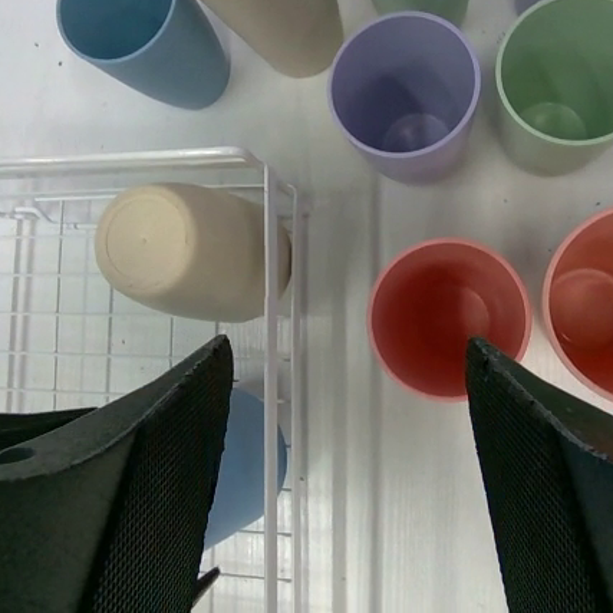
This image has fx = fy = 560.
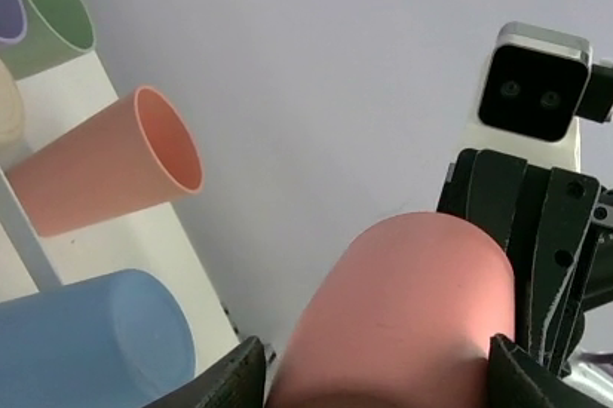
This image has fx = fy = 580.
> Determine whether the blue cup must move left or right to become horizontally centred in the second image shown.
right
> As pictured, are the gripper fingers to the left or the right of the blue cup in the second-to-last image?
right
